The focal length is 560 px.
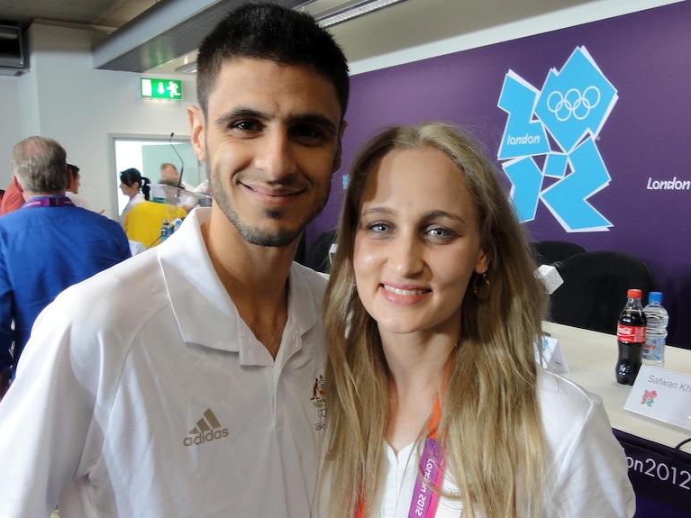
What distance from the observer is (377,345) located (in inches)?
49.7

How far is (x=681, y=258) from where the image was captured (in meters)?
3.41

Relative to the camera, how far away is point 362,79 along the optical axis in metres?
5.73

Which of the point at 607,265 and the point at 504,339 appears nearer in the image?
the point at 504,339

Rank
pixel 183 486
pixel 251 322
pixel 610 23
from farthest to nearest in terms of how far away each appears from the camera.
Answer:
pixel 610 23, pixel 251 322, pixel 183 486

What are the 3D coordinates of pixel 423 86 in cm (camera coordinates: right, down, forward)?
(70, -154, 503)

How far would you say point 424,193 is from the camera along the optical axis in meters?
1.05

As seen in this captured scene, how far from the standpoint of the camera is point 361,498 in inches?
42.7

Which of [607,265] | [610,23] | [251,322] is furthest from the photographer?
[610,23]

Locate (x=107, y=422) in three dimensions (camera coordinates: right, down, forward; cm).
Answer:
(-39, 27, 90)

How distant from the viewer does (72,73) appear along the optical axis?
254 inches

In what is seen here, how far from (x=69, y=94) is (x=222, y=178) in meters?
6.41

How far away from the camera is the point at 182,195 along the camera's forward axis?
13.1 feet

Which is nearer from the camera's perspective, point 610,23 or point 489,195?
point 489,195

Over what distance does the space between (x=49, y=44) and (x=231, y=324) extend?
21.9 feet

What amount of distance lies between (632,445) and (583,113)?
111 inches

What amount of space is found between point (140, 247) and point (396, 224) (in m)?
3.37

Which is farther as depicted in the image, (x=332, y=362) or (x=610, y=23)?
(x=610, y=23)

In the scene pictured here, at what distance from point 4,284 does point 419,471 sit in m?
2.01

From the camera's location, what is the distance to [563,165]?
13.2 feet

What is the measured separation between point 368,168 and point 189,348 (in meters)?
0.51

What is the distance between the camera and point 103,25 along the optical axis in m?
6.65

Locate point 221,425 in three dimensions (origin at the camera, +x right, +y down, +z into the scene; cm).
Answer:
(-22, 29, 97)
